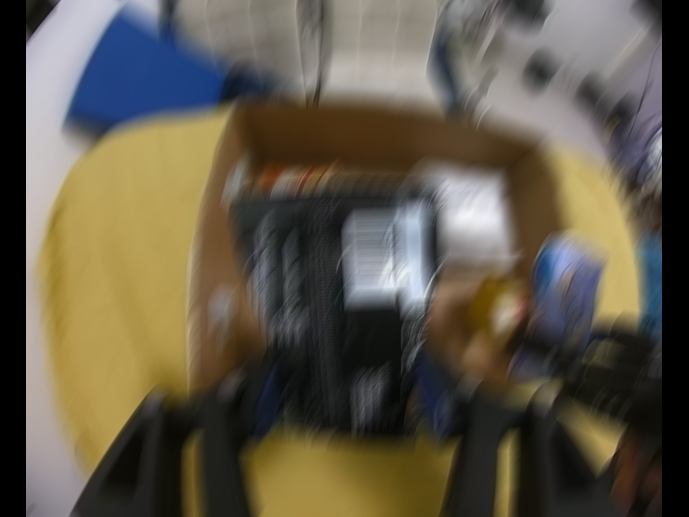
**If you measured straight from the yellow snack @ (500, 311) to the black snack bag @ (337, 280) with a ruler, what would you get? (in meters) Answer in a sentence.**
I get 0.236 metres.

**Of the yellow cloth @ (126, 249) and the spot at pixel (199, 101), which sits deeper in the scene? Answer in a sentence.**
I'd go with the spot at pixel (199, 101).

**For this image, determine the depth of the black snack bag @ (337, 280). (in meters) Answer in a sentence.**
It's roughly 0.090 metres from the lens.

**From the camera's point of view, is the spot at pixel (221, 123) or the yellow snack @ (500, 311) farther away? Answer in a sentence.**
The spot at pixel (221, 123) sits farther back.

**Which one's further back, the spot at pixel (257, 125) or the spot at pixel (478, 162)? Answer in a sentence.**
My answer is the spot at pixel (478, 162).

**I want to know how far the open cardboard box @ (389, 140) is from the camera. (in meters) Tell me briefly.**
0.270 metres.

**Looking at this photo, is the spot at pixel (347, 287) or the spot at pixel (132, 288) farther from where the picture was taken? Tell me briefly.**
The spot at pixel (132, 288).

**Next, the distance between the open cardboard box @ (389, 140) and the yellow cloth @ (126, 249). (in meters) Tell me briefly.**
Roughly 0.353 metres in a straight line.

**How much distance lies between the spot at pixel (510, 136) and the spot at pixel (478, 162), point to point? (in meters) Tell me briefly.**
Just about 0.062 metres.

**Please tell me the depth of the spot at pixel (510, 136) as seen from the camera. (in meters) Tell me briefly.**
Around 0.235 metres.

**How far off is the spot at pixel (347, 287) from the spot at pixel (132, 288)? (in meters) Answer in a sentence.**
I'd say 0.315 metres.

